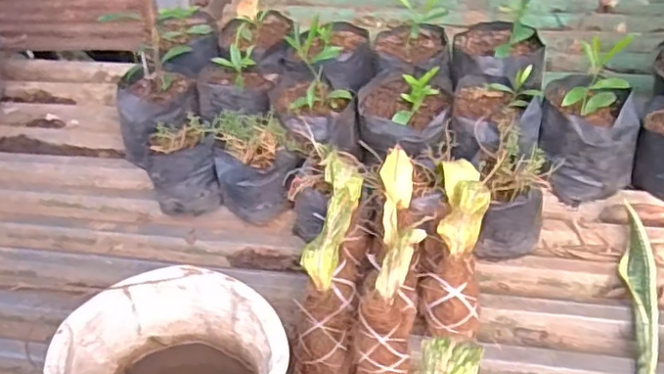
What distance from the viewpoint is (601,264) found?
3.009 feet

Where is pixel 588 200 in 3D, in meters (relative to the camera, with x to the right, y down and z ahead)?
(0.401, 0.021, 0.990)

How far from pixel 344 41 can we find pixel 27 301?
68.4 cm

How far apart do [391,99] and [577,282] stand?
40.1 cm

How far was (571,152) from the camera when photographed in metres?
0.93

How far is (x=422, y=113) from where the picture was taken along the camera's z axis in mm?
1007

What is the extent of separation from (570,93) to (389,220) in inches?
14.34

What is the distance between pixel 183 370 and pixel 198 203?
0.27 metres

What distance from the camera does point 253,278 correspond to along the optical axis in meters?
0.93

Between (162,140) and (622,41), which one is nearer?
(162,140)

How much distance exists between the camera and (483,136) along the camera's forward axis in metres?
0.96

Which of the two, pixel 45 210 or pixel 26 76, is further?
pixel 26 76

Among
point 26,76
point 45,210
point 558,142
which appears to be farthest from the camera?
point 26,76

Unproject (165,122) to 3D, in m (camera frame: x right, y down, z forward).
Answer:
(-0.268, -0.103, 1.018)

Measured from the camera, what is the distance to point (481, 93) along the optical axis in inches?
40.43

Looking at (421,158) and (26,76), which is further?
(26,76)

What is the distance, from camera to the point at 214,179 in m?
1.01

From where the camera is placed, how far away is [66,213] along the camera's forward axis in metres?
1.10

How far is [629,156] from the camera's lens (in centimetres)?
95.4

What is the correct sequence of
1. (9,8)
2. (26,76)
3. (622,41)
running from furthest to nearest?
(9,8), (26,76), (622,41)

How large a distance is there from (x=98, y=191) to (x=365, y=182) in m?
0.52

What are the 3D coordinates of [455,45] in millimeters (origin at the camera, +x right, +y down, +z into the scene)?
(211, -242, 1079)

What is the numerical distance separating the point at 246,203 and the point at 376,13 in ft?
2.29
